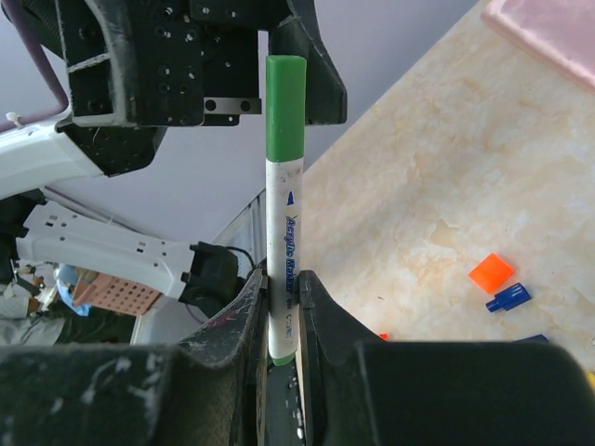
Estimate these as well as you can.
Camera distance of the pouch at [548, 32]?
about 397 mm
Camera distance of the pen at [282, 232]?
about 126 mm
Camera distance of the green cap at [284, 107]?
about 107 mm
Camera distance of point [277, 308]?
about 139 mm
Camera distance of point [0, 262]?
about 415 mm
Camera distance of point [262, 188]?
about 805 mm
